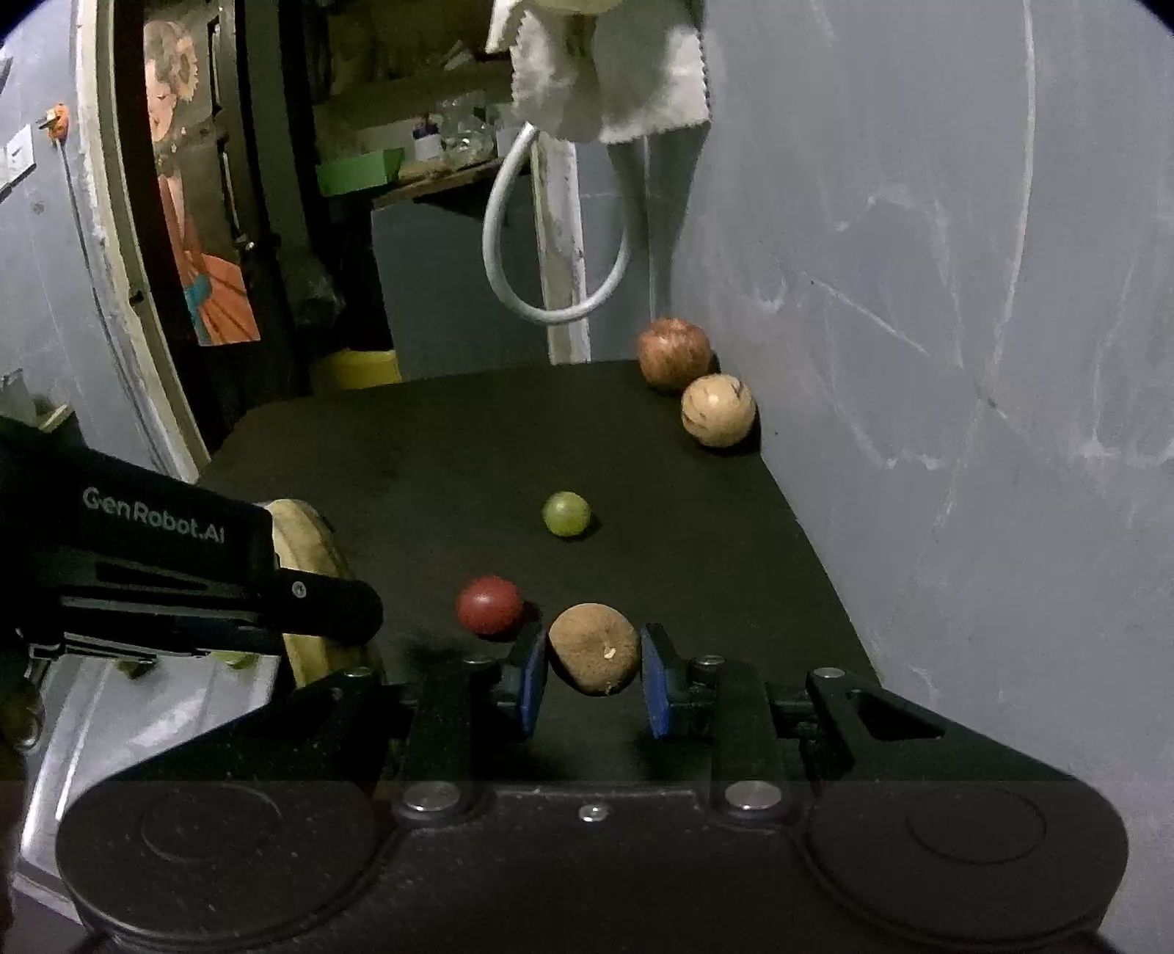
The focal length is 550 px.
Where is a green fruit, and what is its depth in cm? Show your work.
Pixel: (564, 514)
Edge pixels: (549, 497), (583, 531)
Apparent span = √((583 − 549)² + (531 − 497)²) = 48 px
Actual span ≈ 2.8 cm
Distance from the camera = focal length × actual span ÷ apparent span = 550 × 2.8 ÷ 48 = 32.1 cm
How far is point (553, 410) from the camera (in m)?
0.45
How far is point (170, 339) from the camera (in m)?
0.73
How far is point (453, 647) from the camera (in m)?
0.27
